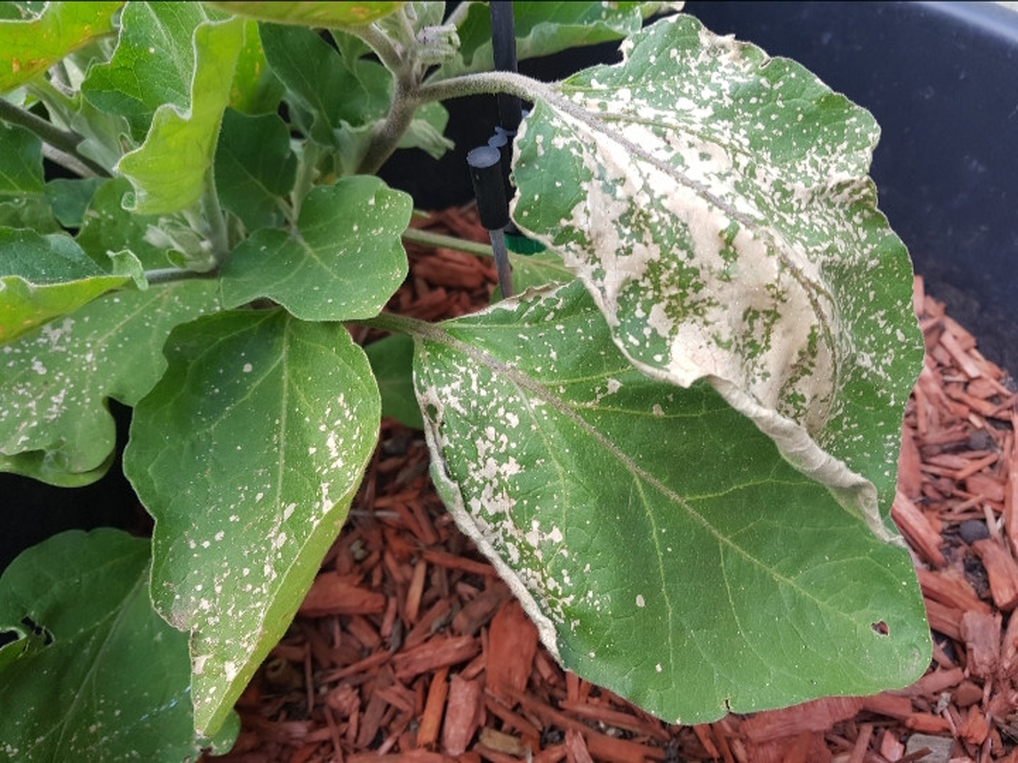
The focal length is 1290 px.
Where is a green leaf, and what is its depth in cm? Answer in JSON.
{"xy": [734, 242], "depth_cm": 38.4}
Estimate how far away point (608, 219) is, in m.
0.390
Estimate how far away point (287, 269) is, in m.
0.459
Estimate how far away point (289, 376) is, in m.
0.458
